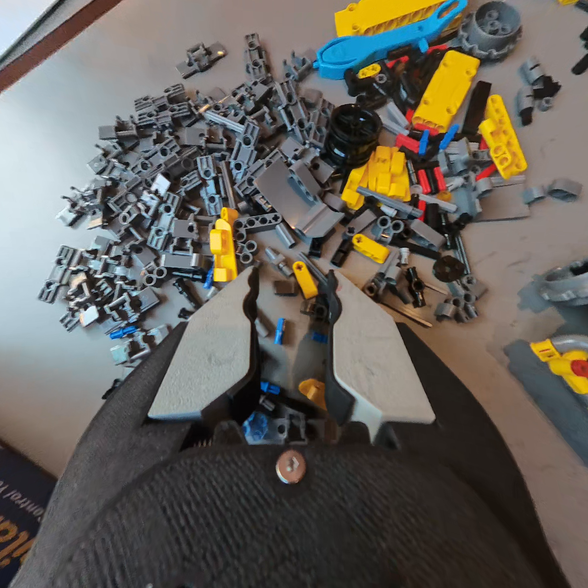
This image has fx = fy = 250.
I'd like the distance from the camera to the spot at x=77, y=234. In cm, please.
I'd estimate 17.0 cm.

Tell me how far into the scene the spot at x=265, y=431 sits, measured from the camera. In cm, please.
Maybe 13.9 cm.

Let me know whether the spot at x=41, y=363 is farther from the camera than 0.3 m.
no

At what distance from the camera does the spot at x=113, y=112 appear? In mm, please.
184 mm or so.

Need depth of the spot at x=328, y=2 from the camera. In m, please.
Its depth is about 0.190 m.

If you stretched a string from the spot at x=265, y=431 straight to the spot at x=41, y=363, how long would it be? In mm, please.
Roughly 149 mm.

